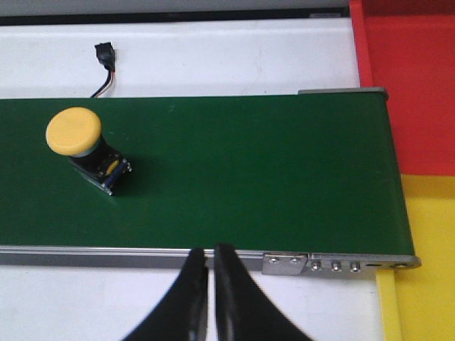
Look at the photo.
**Question:** If you pull the red tray at x=405, y=38 toward the centre of the photo, on which side of it are you, right or left?
(A) right (B) left
**Answer:** (B) left

**Question:** Turning the camera which way, right or left, would fail to move the yellow button at x=74, y=129 toward the centre of the frame?
(A) left (B) right
**Answer:** (B) right

**Question:** Does hugging the right side of the frame give more or less clearance from the red tray at x=405, y=38 than hugging the left side?
(A) more (B) less
**Answer:** (B) less

